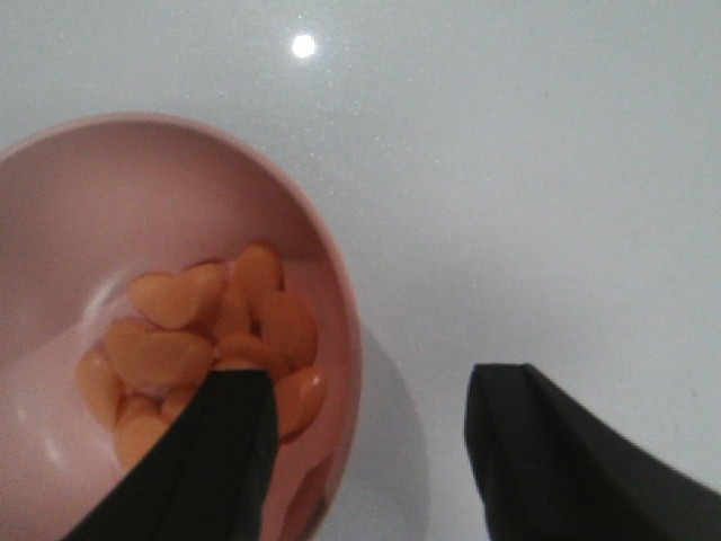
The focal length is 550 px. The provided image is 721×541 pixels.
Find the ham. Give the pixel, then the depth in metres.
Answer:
(204, 344), 0.184 metres

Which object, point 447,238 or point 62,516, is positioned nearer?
point 62,516

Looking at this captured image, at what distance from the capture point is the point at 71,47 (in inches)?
9.16

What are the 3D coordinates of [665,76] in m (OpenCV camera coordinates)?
(0.113, -0.066, 0.205)

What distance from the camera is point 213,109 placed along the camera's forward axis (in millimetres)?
220

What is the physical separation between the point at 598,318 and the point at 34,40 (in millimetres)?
250

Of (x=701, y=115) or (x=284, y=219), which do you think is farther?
(x=701, y=115)

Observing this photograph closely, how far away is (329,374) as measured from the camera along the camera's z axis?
0.17m

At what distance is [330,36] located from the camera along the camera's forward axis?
0.727ft

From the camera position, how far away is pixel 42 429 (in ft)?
0.60

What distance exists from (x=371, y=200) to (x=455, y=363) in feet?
0.22

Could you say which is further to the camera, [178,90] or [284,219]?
[178,90]

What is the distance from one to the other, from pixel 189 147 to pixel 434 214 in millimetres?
88

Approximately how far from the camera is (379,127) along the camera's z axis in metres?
0.21

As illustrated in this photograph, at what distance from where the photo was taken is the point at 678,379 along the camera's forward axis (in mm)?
186

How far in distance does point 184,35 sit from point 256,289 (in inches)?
4.52

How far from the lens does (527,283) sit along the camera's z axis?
19.7 cm

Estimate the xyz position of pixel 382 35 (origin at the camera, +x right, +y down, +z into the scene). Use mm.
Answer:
(10, -87, 220)
